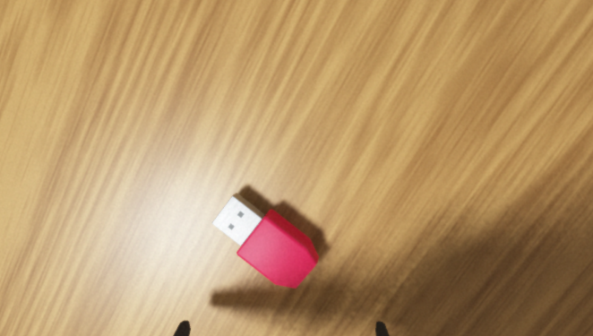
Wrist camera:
(1) How far is the plug near (268, 242) from where the picture was taken?
Solution: Around 12.5 cm
(2) depth from camera for the surface at (277, 224)
Solution: Around 12.4 cm
(3) what's the gap in depth from the surface at (545, 212) to the surface at (152, 323)
Solution: Around 2.7 cm
(4) Say whether the surface at (401, 254) is located less than 23 cm from the camera that shot this.
Solution: Yes
(5) The surface at (206, 264) is how far from the camera?
Solution: Around 14.0 cm
(6) What depth would a depth sensor at the camera report for the surface at (368, 227)?
Solution: Around 12.9 cm
